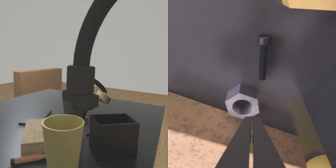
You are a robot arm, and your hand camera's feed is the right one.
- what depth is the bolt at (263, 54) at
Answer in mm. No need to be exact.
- It's roughly 92 mm from the lens.
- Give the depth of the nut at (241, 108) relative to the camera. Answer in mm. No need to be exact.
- Looks like 123 mm.
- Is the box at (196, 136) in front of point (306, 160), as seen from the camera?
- yes
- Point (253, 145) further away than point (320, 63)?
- no
